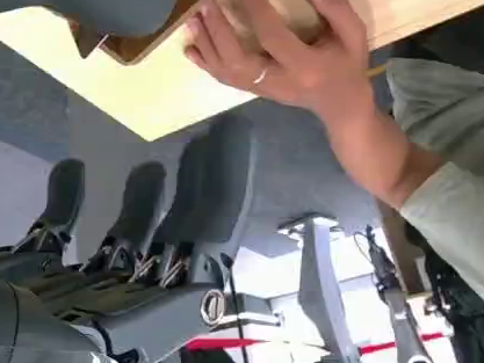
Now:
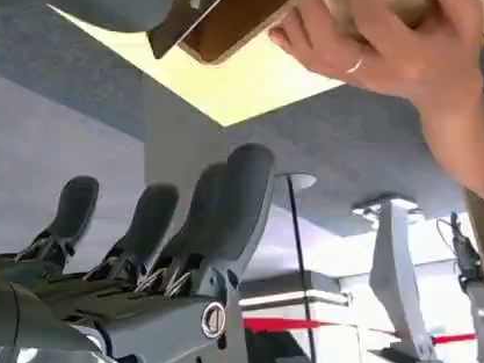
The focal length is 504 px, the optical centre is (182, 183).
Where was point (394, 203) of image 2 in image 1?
[316, 222]
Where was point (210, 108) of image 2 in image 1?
[133, 122]
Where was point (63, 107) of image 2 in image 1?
out of view
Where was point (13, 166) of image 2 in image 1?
out of view
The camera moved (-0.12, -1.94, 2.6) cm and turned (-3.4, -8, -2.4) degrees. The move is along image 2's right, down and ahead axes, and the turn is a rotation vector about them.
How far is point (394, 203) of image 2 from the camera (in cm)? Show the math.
Same point in image 1: (316, 222)
Lens distortion: small
With the camera's turn undone = (316, 222) rotated by (3.4, 8, 2.4) degrees = (393, 200)
Disparity in y = 200 − 203 = -3 px, too small to triangulate
Depth by eye ≈ 353.0 cm
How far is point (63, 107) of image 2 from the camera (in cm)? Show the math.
Same point in image 1: out of view, so can't triangulate
Depth by eye ≈ 205.3 cm
